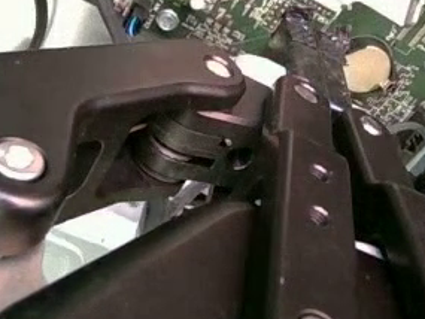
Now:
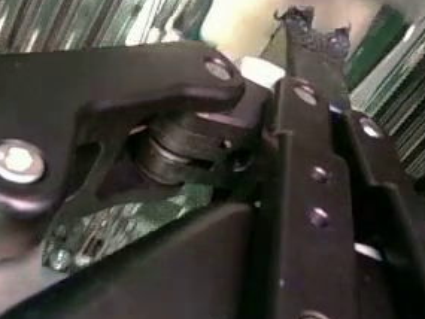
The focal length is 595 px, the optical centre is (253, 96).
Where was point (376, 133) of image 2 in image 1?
on the gripper
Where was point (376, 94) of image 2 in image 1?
out of view
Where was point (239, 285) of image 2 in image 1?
on the gripper
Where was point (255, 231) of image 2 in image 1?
on the gripper
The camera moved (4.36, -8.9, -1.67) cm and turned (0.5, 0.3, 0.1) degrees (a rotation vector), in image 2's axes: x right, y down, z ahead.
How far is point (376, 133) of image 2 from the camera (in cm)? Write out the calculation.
Same point in image 1: it moves with the camera, so can't triangulate
Depth by eye ≈ 12.8 cm
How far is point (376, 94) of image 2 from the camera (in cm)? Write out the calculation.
Same point in image 1: out of view, so can't triangulate
Depth by eye ≈ 18.9 cm
